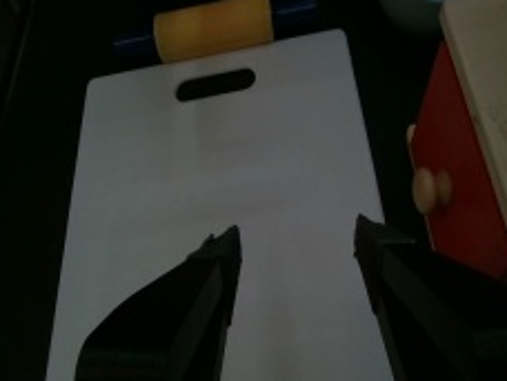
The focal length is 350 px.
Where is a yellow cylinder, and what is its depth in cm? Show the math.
Location: (239, 23)
Edge pixels: (157, 40), (270, 16)
Size in the image = √((270 - 157)² + (40 - 16)²) = 116 px
Real size ≈ 10.7 cm
Depth = focal length × real size / size in the image = 350 × 10.7 / 116 = 32.3 cm
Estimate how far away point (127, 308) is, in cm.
8.6
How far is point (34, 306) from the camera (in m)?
0.276
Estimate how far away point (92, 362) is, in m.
0.071
